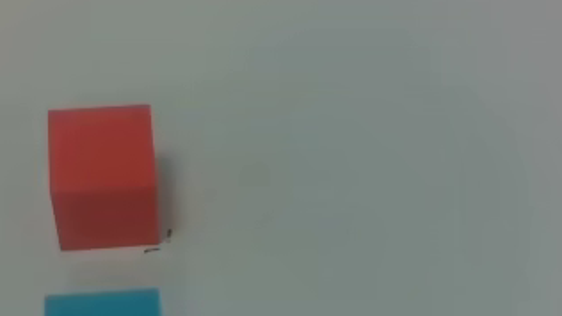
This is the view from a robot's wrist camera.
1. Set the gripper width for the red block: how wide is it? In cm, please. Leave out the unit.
4.1
